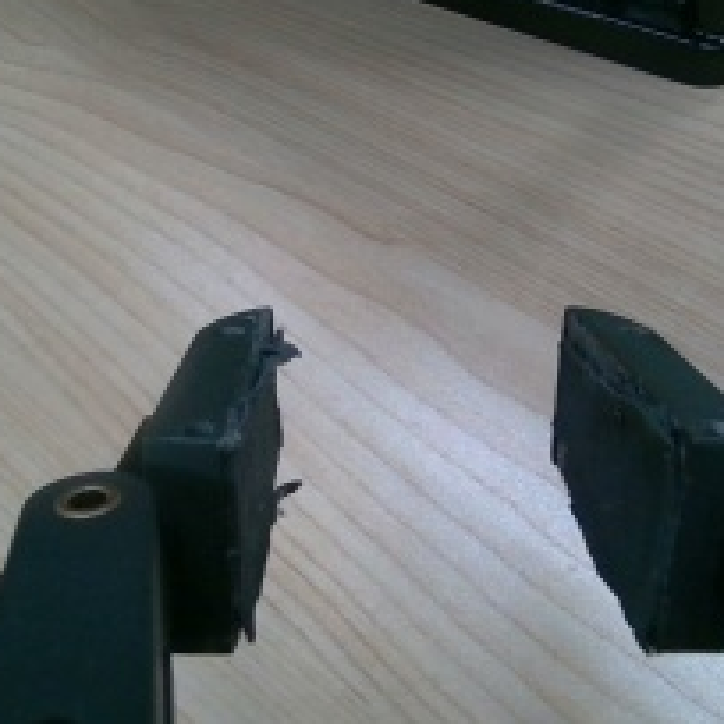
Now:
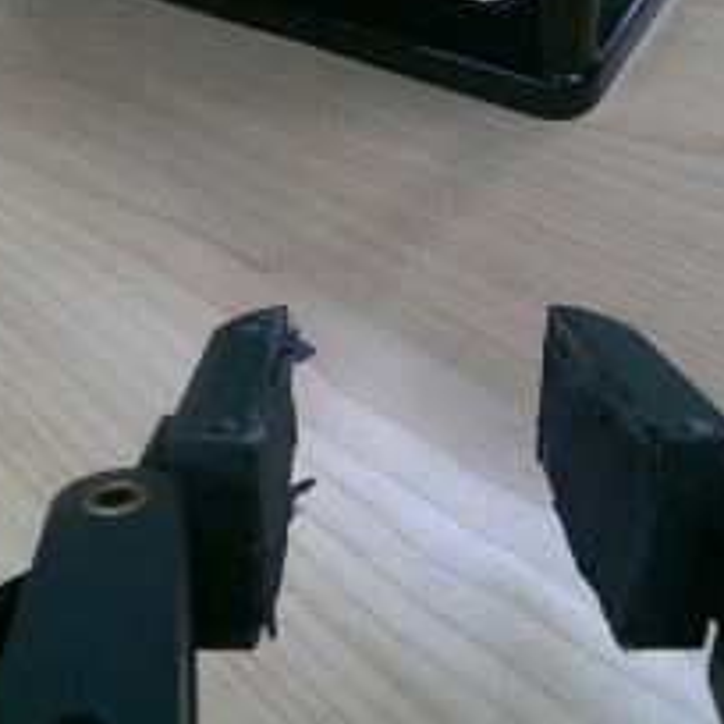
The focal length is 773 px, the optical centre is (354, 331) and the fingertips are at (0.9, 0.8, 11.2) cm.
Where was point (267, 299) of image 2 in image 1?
[386, 274]
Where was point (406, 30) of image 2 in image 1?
out of view
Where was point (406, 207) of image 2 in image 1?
[540, 179]
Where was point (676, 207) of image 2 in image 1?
out of view
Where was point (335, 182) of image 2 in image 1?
[460, 150]
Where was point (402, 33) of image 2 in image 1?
out of view
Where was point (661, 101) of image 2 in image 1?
out of view
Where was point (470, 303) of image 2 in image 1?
[616, 285]
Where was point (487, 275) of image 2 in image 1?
[635, 254]
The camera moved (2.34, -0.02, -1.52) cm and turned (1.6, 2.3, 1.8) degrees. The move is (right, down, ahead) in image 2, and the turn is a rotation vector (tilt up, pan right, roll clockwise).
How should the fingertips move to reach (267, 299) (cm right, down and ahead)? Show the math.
In image 1: (386, 274)
Lens distortion: small
Corrected for the turn = (386, 274) rotated by (-1.6, -2.3, -1.8) degrees = (353, 295)
Shift in x = 353 - 267 = 86 px
Pixels from centre = 353 - 354 = -1 px
Depth = (focal length × move right - pixels from centre × move ahead) / shift = (773 × 2.34 - (-1) × (-1.52)) / 86 = (1808.82 - 1.52) / 86 = 1807.3 / 86 = 21.0 cm
Right of the camera = (x - centre x) × depth / focal length = (267 - 354) × 21.0 / 773 = -2.4 cm
Down from the camera = (y - centre y) × depth / focal length = (299 - 331) × 21.0 / 773 = -0.9 cm
Offset = (right, down, depth) - fingertips = (-2.4, -0.9, 21.0) - (0.9, 0.8, 11.2) = (-3.3, -1.7, 9.8) cm
Between the fingers? no
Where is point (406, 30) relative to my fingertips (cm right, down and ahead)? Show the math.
In image 1: out of view, so can't triangulate
Estimated depth ≈ 23.1 cm
Right of the camera = (x - centre x) × depth / focal length = (406 - 354) × 23.1 / 773 = 1.6 cm
Down from the camera = (y - centre y) × depth / focal length = (30 - 331) × 23.1 / 773 = -9.0 cm
Offset = (right, down, depth) - fingertips = (1.6, -9.0, 23.1) - (0.9, 0.8, 11.2) = (0.7, -9.8, 11.9) cm
Between the fingers? no
